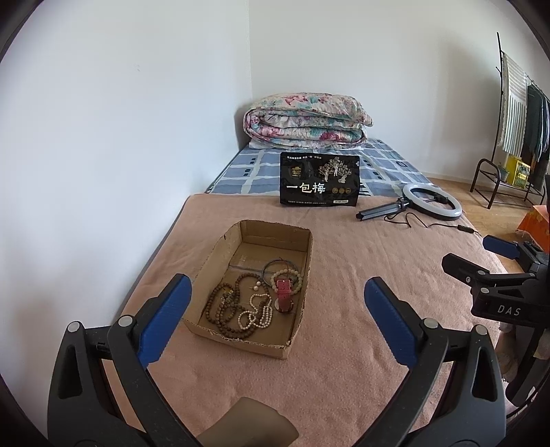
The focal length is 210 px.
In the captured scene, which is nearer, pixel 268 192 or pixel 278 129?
pixel 268 192

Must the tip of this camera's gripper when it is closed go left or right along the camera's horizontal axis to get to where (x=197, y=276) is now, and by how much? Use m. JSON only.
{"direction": "left", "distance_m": 0.131}

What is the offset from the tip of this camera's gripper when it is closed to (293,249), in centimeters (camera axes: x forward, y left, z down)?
(33.5, -3.9, 3.7)

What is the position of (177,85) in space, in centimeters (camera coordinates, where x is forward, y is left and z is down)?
(50.5, 30.0, -40.2)

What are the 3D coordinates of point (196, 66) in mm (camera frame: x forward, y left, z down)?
(591, 289, -548)

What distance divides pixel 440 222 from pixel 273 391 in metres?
0.652

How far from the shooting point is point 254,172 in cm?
91.3

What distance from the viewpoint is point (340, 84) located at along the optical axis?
1.343 m

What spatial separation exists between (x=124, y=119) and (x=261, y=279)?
1.461 feet

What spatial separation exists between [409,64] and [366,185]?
1398mm

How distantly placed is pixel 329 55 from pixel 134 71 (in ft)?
4.801

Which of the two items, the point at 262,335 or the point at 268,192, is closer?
the point at 262,335

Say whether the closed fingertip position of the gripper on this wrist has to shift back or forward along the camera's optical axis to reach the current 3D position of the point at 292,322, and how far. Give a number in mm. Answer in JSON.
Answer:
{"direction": "forward", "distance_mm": 186}

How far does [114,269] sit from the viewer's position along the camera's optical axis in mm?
332

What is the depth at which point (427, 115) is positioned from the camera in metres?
1.343

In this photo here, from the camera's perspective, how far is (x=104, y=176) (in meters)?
0.303

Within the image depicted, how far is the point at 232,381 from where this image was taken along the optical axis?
0.233m

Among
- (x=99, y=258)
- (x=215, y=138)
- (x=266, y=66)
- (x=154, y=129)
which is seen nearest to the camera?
(x=99, y=258)

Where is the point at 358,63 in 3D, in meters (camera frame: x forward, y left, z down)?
(1.224, -0.632, -1.175)

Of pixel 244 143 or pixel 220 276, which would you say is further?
pixel 244 143

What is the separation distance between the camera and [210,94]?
0.747m

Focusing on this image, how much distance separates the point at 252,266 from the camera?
42.2cm

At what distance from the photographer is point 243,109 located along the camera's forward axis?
1246mm

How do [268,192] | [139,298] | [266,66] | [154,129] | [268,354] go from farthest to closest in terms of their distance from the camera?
[266,66] > [268,192] > [154,129] > [139,298] > [268,354]

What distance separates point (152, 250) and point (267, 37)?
1.623m

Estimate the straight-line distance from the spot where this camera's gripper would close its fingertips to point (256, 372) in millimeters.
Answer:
228

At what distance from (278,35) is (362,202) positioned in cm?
144.1
